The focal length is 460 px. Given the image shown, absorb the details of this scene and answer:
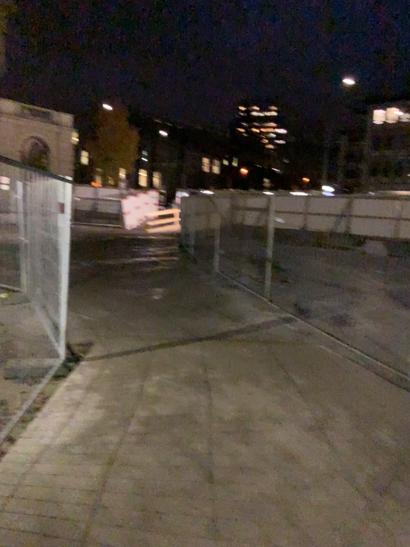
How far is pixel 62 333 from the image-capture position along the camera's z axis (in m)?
4.10

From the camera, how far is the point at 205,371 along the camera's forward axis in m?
4.67

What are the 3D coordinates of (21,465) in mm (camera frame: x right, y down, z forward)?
(-1026, 1113, 2557)

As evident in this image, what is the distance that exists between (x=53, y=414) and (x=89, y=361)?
1.43 metres

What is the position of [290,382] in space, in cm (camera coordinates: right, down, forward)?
(85, 113, 449)

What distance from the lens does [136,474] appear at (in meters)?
2.56

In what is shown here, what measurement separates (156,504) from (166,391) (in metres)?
1.70

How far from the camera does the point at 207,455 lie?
9.32 feet

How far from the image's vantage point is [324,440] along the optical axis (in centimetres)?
315

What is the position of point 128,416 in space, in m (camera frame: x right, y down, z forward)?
(-0.56, 1.09, 3.34)

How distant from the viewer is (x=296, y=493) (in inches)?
97.6

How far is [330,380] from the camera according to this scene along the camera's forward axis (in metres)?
4.66

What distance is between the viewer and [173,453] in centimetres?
284

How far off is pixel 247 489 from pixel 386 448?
114 cm

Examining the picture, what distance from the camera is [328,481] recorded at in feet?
8.61
